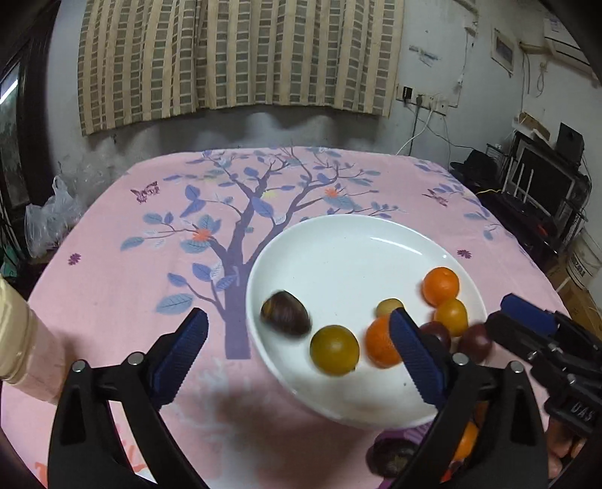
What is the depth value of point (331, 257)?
26.9 centimetres from the camera.
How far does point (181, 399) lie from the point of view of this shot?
14.1 centimetres, roughly.
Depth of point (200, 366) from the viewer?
Roughly 16.7 centimetres from the viewpoint.
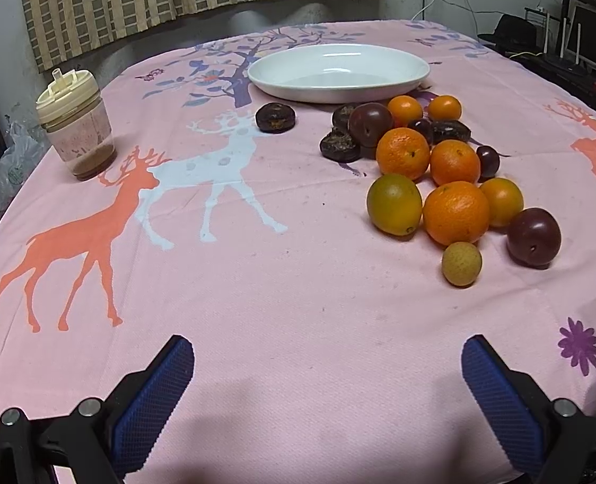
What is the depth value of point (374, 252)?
20.4 centimetres from the camera.
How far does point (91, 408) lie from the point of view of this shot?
6.5 centimetres, roughly.
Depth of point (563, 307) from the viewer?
Roughly 13.9 centimetres from the viewpoint.
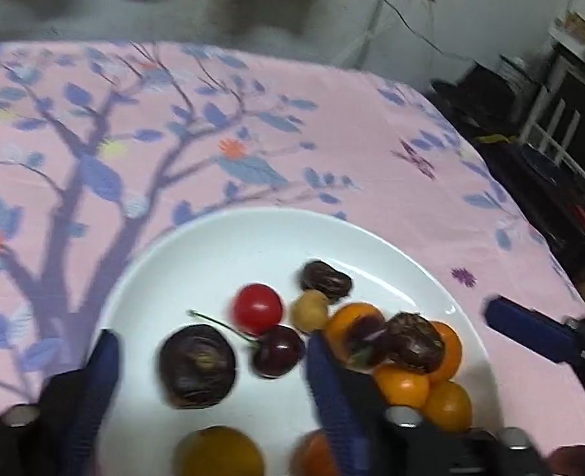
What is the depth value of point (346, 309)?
23.7 centimetres from the camera.
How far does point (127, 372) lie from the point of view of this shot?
17.7 centimetres, roughly.
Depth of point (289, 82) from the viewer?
Roughly 53.0 centimetres from the viewpoint.
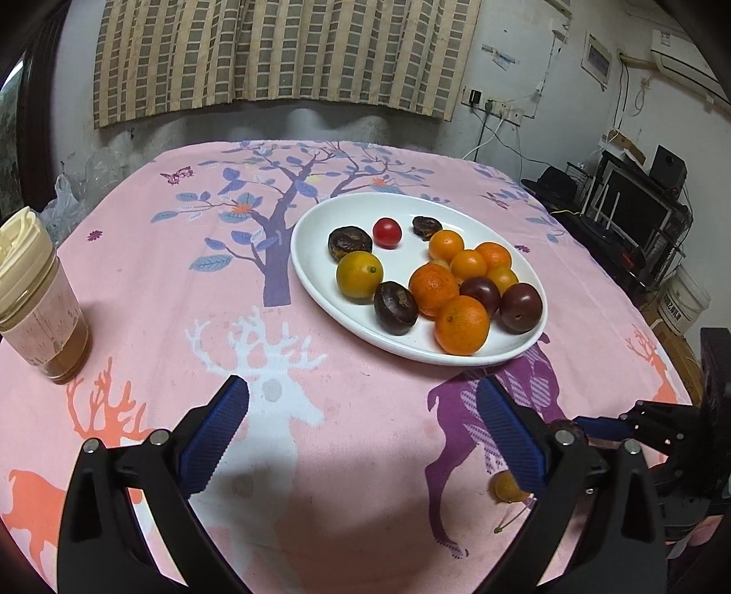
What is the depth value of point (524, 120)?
95.1 centimetres from the camera.
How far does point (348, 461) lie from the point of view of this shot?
14.4 centimetres, roughly.
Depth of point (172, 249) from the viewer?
Roughly 24.6 centimetres from the viewpoint.
